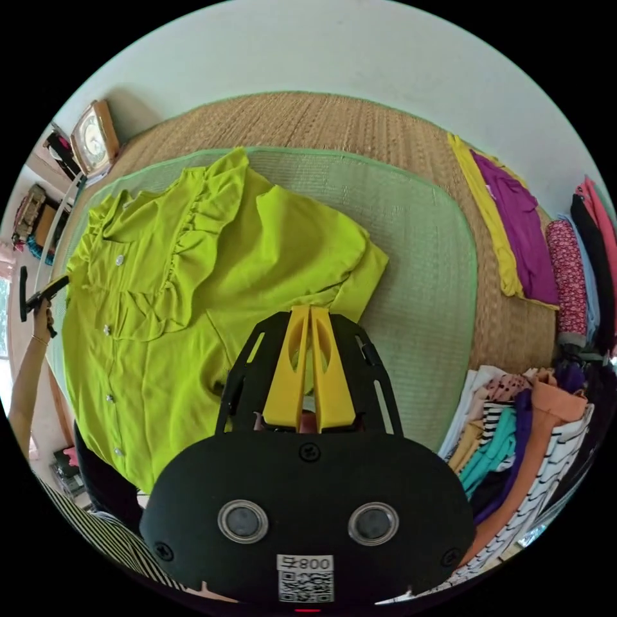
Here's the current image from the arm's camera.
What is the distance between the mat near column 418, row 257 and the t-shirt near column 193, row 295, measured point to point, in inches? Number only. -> 11.4
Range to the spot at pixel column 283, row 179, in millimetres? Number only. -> 220
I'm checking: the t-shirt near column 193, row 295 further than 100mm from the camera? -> yep
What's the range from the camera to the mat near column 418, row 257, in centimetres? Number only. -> 20.5
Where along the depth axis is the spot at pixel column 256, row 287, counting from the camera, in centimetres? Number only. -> 19.1
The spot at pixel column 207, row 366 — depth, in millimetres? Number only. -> 182
